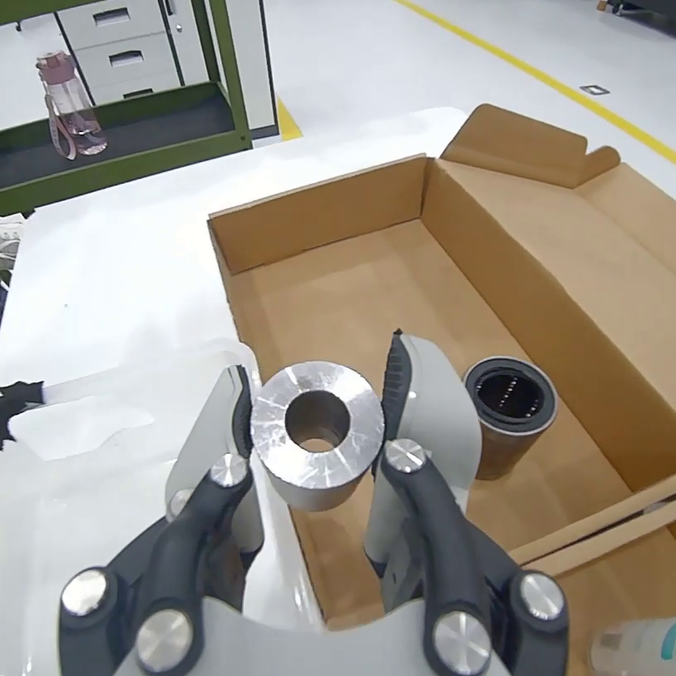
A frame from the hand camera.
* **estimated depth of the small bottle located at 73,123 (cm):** 91.8
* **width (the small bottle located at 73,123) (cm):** 9.8
